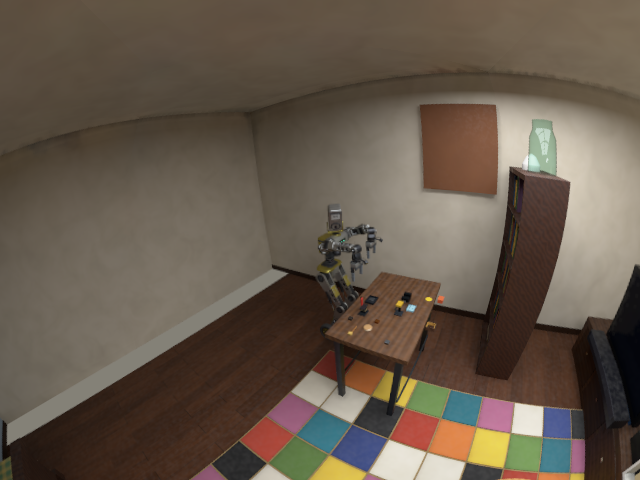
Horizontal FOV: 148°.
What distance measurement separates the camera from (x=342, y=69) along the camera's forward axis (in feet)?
6.469

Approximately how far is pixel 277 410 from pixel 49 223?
118.63 inches

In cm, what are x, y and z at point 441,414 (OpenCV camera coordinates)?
(100.7, 144.6, 153.0)

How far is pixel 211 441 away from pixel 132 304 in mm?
1973

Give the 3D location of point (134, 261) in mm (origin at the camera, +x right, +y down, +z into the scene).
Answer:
(-2279, 264, 2456)

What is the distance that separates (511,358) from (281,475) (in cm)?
211.4

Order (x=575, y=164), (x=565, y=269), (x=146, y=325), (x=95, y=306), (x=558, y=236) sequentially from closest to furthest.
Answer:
(x=558, y=236), (x=575, y=164), (x=565, y=269), (x=95, y=306), (x=146, y=325)

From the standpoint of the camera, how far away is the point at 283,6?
83.8 centimetres

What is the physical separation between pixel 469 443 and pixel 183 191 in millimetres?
4064

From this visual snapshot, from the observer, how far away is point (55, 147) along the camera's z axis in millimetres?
1410

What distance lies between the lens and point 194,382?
2.074 metres

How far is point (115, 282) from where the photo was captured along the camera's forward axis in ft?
7.383

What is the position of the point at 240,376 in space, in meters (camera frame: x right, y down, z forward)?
(-0.814, 1.398, 2.193)

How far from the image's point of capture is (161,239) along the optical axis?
274.6 centimetres

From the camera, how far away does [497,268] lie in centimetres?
218.6

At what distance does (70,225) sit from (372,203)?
3.584 m

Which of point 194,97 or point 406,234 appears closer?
point 194,97

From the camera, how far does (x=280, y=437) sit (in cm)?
152.1

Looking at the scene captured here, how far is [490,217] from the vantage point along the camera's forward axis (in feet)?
7.122

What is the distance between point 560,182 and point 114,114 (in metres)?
3.844

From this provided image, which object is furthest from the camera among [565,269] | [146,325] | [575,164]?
[146,325]

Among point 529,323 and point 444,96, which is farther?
point 444,96

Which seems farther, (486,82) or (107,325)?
(107,325)
